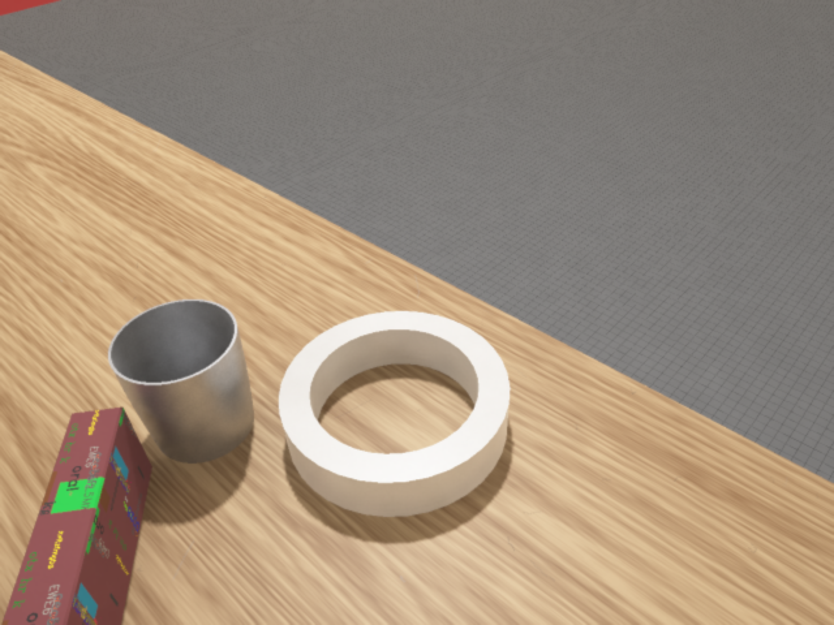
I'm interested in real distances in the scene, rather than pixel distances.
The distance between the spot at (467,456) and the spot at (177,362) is 5.8 inches.
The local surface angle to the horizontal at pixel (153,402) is 88°.
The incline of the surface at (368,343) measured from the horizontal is 90°.
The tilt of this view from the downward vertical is 50°.
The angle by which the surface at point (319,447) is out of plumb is 90°.
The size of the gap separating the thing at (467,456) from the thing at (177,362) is 0.6 inches.
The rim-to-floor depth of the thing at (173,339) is 2.0 inches.
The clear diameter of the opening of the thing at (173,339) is 2.0 inches.
